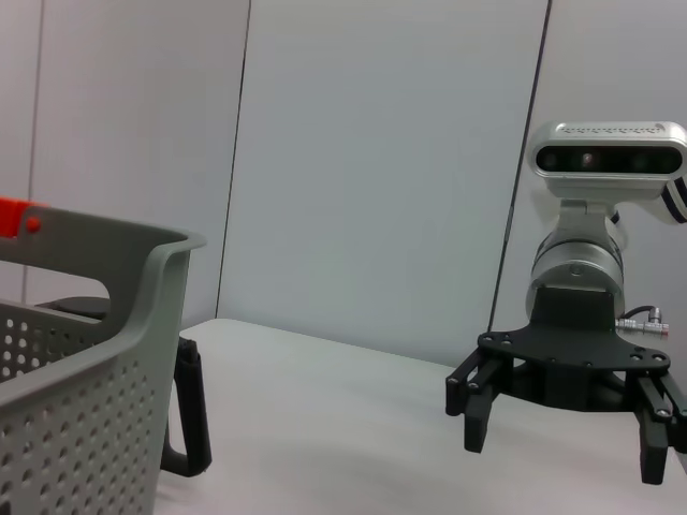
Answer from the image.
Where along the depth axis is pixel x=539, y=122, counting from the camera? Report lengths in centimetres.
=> 79.7 centimetres, roughly.
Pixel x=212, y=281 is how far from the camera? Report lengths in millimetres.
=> Maybe 915 millimetres.
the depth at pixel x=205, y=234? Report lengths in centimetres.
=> Somewhere near 87.2 centimetres.
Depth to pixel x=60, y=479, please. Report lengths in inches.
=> I'd estimate 9.8 inches.
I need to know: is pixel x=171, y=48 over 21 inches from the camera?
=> yes
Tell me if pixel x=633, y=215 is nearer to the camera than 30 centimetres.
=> no
